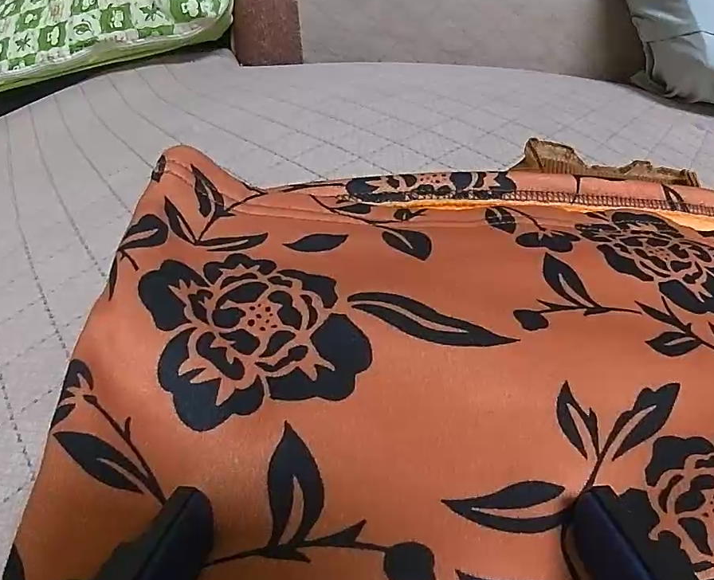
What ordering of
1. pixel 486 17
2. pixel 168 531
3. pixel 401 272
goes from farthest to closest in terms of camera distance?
pixel 486 17
pixel 401 272
pixel 168 531

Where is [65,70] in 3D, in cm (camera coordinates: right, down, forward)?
(-38.1, -29.8, 51.4)

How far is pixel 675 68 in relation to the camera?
1.413 ft

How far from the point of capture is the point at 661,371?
0.126 metres

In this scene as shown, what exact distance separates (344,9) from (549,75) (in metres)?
0.251

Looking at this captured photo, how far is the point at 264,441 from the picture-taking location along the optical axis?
0.377ft

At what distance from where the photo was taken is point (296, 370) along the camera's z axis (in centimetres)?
13.0

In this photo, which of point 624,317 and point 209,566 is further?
point 624,317

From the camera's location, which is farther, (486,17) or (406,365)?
(486,17)

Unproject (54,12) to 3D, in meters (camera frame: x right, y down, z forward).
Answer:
(-0.396, -0.374, 0.474)

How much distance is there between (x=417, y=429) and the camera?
115mm

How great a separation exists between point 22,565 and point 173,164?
17.1 centimetres

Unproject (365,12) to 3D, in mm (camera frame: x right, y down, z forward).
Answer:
(4, -332, 518)

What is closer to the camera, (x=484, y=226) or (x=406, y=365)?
(x=406, y=365)

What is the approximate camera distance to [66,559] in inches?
3.52

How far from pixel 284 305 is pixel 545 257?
0.096m

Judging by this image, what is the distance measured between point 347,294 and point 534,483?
0.080 m

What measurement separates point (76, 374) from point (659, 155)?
0.426m

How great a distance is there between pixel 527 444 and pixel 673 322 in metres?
0.081

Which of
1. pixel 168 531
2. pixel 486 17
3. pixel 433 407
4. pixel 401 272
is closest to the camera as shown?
pixel 168 531

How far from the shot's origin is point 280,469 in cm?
10.9

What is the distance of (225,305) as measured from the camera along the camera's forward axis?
5.93 inches

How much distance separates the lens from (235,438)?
116 millimetres
